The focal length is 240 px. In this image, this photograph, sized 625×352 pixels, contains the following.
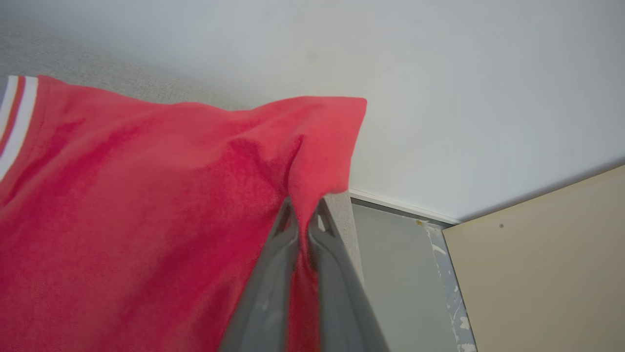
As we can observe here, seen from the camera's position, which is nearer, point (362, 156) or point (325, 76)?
point (325, 76)

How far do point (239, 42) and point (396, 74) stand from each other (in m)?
0.232

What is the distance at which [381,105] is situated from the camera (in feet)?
1.353

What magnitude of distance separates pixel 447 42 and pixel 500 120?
0.734 feet

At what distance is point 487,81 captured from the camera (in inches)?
14.91

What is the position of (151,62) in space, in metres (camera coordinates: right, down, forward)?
(-0.230, -0.188, 0.333)

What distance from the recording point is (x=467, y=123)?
45.1cm

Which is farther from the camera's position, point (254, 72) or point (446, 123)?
point (446, 123)

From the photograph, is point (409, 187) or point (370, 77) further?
point (409, 187)

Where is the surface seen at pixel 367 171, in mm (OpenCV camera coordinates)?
(128, -54, 560)

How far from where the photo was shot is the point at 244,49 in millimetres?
326

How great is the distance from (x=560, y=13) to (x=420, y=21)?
0.194m

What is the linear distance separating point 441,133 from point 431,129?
30mm

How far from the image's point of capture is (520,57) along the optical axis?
0.347m

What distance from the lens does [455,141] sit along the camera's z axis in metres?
0.490

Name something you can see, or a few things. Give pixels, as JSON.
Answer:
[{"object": "beige panel", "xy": [547, 264]}, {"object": "garment", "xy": [146, 205]}, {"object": "grey floor", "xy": [400, 274]}]

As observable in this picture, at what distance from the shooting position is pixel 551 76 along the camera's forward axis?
0.372 metres

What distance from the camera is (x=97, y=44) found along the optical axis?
0.306m
